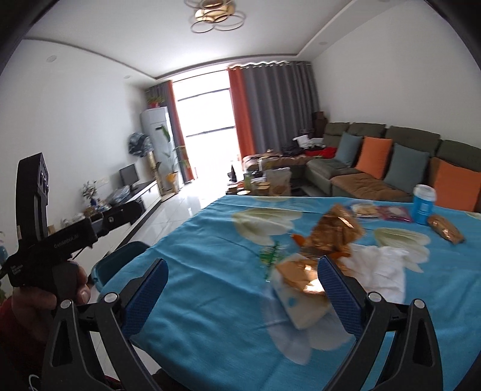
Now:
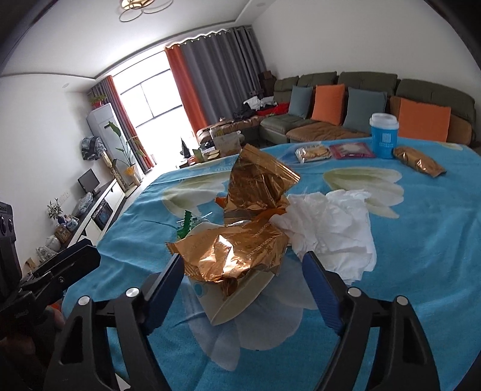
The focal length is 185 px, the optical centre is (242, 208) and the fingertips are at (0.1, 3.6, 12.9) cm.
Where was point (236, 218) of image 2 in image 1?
[312, 254]
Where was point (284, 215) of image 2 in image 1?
[350, 258]
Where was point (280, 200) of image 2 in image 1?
[343, 246]
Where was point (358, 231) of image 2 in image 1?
[397, 276]
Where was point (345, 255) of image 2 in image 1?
[387, 290]
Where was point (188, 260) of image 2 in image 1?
[290, 278]
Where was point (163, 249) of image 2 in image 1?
[238, 266]
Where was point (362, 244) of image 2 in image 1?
[398, 286]
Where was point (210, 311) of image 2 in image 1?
[296, 319]
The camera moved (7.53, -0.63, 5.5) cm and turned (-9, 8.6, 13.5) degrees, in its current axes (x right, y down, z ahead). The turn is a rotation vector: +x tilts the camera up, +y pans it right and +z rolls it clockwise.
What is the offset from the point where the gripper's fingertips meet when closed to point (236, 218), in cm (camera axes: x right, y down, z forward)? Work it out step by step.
Match in image 1: (312, 254)
Lens distortion: too large to triangulate
Estimated depth ≈ 20.7 cm
Right of the camera = (x - centre x) × depth / focal length = (236 - 242) × 20.7 / 185 = -0.7 cm
Down from the camera = (y - centre y) × depth / focal length = (218 - 208) × 20.7 / 185 = 1.1 cm
Offset = (right, down, depth) - fingertips = (-0.7, 1.1, 20.7) - (0.1, 3.6, 12.9) = (-0.8, -2.5, 7.8) cm
Between the fingers? no
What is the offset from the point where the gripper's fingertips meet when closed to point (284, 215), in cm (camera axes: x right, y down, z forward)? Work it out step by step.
Match in image 1: (350, 258)
Lens distortion: too large to triangulate
Estimated depth ≈ 17.8 cm
Right of the camera ≈ 4.2 cm
Down from the camera ≈ 0.7 cm
Offset = (right, down, depth) - fingertips = (4.2, 0.7, 17.8) - (0.1, 3.6, 12.9) = (4.1, -2.9, 4.9) cm
Between the fingers? no
